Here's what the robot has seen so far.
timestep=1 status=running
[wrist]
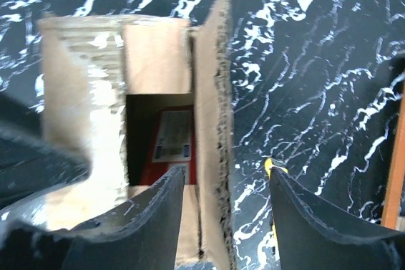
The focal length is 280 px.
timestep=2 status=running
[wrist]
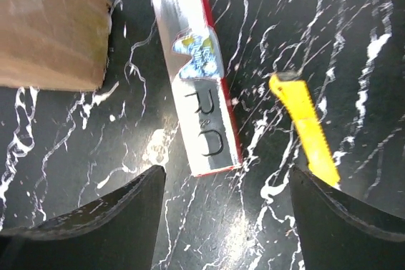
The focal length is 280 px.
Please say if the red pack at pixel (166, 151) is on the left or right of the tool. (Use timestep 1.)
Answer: It's left for the red pack at pixel (166, 151).
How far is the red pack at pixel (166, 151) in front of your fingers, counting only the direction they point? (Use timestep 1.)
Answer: Close to 3.4 inches.
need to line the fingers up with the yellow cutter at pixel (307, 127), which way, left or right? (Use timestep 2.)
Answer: The answer is right.
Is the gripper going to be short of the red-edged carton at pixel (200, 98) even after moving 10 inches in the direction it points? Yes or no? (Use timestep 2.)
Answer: No.
